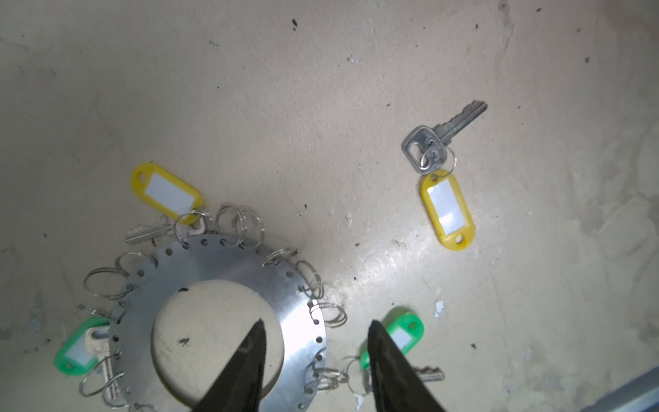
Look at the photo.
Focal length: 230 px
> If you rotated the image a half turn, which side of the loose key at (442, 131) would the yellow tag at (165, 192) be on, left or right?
right
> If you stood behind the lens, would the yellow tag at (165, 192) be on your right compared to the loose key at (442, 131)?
no
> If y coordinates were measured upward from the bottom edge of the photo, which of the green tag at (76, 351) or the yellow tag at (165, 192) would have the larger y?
the yellow tag
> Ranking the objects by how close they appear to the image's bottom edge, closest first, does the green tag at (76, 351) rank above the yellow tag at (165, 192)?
yes
